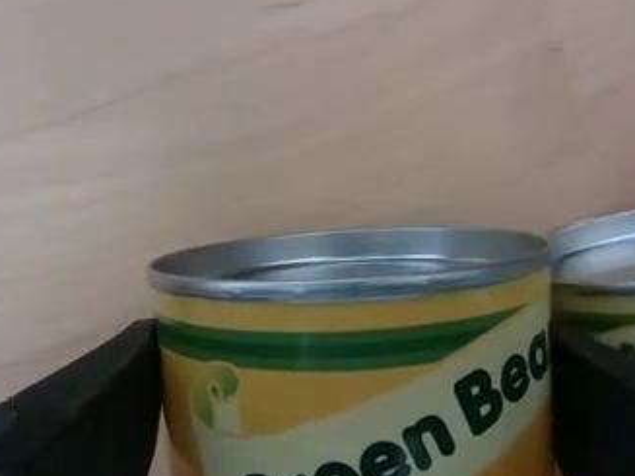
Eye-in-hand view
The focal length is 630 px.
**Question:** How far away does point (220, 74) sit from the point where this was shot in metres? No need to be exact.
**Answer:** 0.14 metres

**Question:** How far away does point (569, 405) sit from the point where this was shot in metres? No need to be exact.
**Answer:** 0.09 metres

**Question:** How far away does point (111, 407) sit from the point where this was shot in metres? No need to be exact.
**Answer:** 0.08 metres

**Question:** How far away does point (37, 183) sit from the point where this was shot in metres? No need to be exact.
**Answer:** 0.13 metres

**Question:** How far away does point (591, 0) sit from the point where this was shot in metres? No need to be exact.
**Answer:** 0.15 metres

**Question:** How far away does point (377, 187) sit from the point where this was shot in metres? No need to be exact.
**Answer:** 0.15 metres

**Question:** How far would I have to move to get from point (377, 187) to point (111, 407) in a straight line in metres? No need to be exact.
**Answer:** 0.09 metres

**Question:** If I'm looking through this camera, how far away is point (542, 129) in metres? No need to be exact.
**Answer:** 0.15 metres

